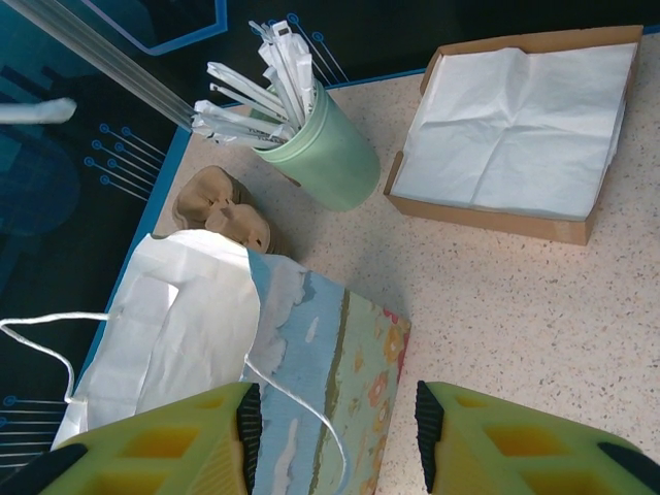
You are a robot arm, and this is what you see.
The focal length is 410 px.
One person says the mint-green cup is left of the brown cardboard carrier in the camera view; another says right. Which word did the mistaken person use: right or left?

right

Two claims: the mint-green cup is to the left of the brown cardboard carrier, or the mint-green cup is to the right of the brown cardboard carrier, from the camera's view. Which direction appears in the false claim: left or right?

right

